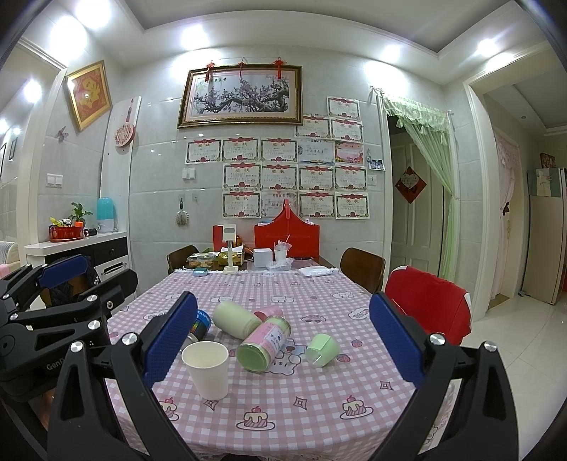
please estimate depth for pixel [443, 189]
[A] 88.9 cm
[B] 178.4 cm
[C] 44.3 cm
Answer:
[B]
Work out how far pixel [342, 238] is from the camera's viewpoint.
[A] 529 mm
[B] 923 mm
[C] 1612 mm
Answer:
[C]
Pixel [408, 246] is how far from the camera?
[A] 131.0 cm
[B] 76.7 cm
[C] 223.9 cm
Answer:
[C]
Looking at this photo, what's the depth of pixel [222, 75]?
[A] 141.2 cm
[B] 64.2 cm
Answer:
[A]
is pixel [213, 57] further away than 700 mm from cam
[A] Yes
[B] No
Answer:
[A]
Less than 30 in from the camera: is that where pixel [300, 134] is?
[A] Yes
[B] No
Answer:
[B]
